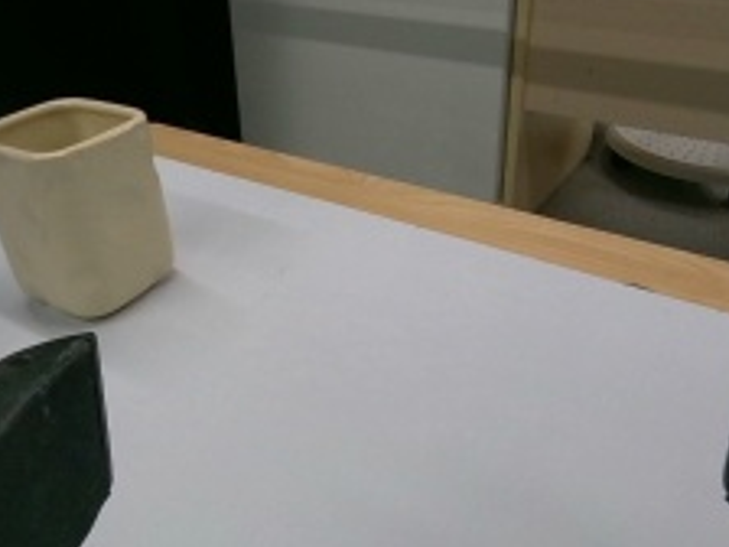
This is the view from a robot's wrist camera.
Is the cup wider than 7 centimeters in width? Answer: yes
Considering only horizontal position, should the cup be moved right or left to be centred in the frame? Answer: right
